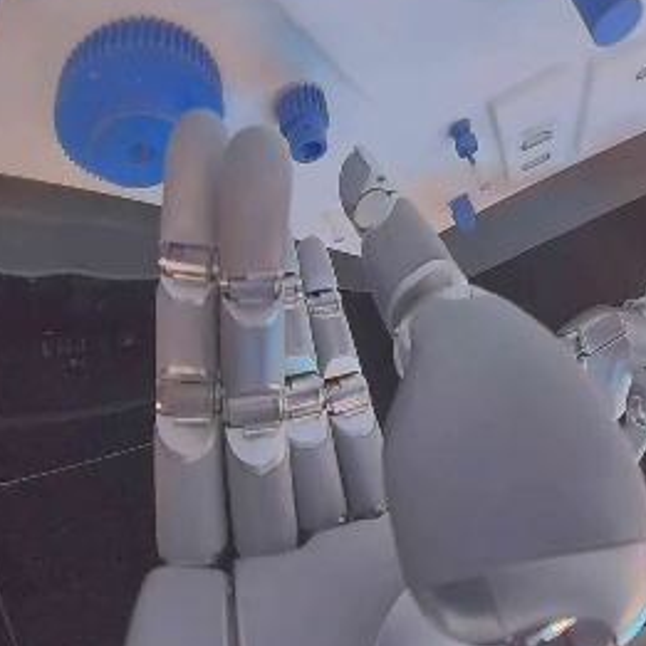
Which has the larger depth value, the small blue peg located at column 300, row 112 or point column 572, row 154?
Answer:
point column 572, row 154
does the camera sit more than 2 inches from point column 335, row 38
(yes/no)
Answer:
yes
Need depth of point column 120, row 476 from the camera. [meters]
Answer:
0.575
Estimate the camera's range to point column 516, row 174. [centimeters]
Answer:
22.9
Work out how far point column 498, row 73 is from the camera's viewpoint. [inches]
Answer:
5.3
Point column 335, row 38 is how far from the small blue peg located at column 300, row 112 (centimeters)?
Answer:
3.2
